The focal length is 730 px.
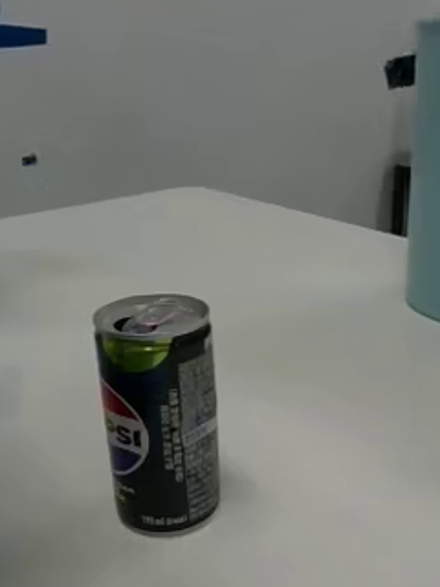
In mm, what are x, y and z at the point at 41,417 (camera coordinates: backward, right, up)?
(-450, -113, -79)

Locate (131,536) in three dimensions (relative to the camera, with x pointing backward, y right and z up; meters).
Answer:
(-0.331, -0.042, -0.115)

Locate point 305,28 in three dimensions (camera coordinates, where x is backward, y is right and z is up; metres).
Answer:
(-1.862, 0.211, 0.651)

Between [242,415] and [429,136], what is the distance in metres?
0.26

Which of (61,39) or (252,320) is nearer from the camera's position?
(252,320)

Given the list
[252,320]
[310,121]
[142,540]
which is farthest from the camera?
[310,121]

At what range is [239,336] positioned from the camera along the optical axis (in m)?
0.56

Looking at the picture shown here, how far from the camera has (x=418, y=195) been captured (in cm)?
58.3

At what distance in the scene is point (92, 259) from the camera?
78.5 centimetres

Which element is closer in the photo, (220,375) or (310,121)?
(220,375)

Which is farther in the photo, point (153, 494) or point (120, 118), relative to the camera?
point (120, 118)

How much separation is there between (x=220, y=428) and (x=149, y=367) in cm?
14.0

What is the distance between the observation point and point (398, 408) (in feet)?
1.45

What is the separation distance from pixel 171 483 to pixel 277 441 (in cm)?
10.6

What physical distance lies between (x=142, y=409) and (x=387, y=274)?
0.44m

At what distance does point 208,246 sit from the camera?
32.18 inches

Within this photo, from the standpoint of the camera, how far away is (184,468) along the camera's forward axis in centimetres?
32.0

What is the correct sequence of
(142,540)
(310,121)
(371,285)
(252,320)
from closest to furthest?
(142,540), (252,320), (371,285), (310,121)

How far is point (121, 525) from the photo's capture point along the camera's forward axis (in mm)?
339

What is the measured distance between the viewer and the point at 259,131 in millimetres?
1853

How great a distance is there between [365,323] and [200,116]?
4.132ft

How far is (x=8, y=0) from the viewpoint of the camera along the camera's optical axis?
144.7 centimetres

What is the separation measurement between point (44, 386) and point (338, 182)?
65.13 inches
